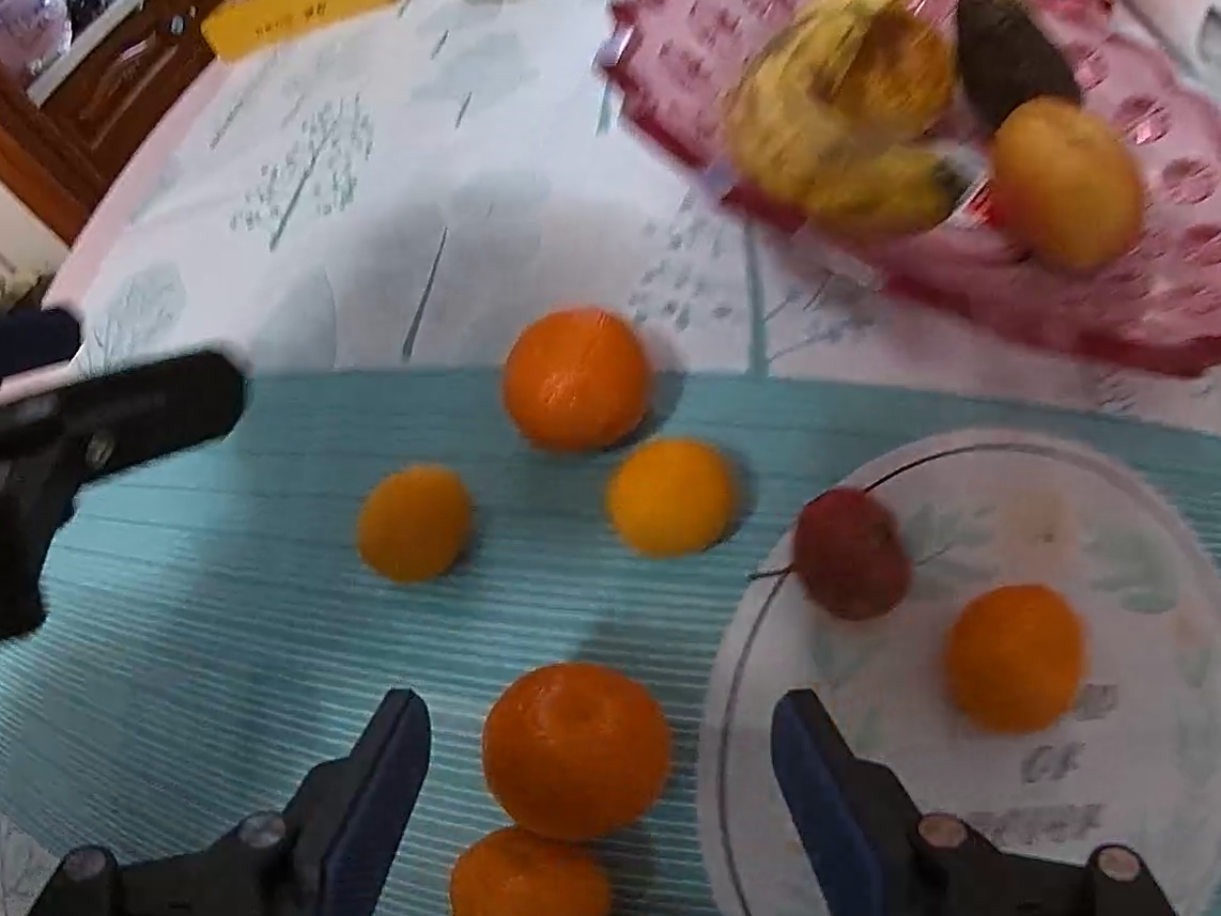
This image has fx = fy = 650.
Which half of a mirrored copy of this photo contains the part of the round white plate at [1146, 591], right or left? Left.
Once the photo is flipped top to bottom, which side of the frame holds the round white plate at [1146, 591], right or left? Right.
